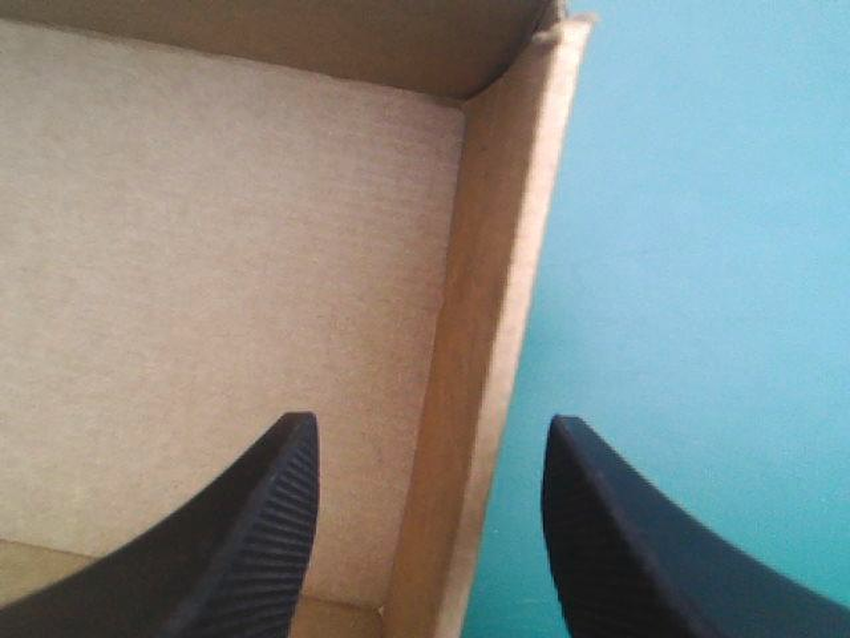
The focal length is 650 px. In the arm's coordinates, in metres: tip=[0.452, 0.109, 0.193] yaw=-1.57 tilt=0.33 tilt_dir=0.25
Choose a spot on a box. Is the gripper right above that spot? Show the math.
Box: pixel (272, 206)
Spot straight below the gripper: (442, 410)
Error right in the image: about -0.045 m
Error up in the image: about 0.050 m
Image right, in the arm's axes = (cos(yaw), sin(yaw)) = (cos(-1.57), sin(-1.57)) = (0.001, -1.000)
Image up, in the arm's axes = (-sin(yaw), cos(yaw)) = (1.000, 0.001)
Move = error right * image right + error up * image up = -0.045 * (0.001, -1.000) + 0.050 * (1.000, 0.001) = (0.050, 0.045) m
Goal = tip + move = (0.452, 0.109) + (0.050, 0.045) = (0.502, 0.154) m
Distance to move = sqrt(0.050^2 + 0.045^2) = 0.067 m
Lined up (within 0.02 m)? 0.067 >= 0.02, so no
